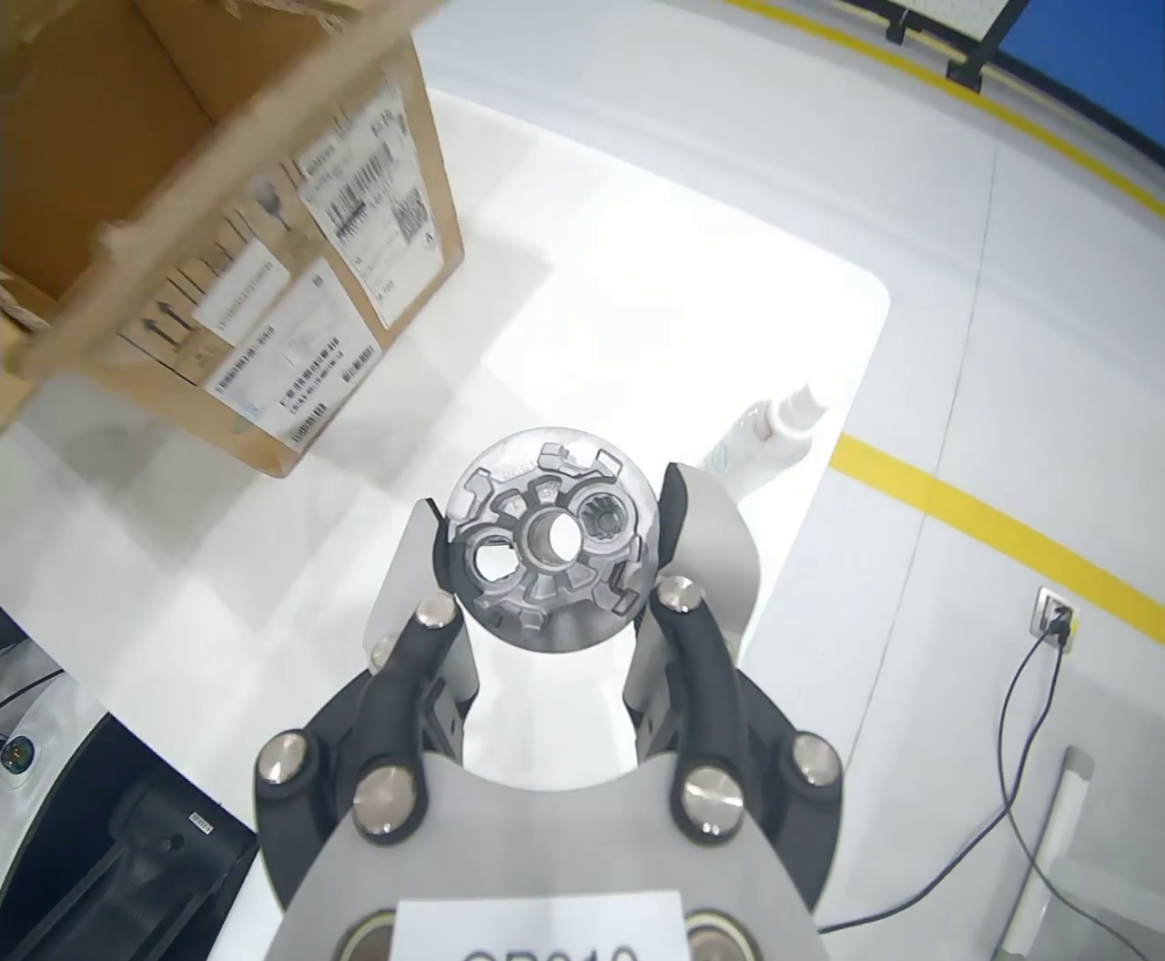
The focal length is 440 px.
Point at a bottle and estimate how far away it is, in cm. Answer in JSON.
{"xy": [758, 440], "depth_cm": 22.2}
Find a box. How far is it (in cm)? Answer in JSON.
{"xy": [300, 271], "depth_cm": 24.4}
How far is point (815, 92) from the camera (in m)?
1.41
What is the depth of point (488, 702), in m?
0.29
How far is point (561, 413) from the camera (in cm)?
33.9
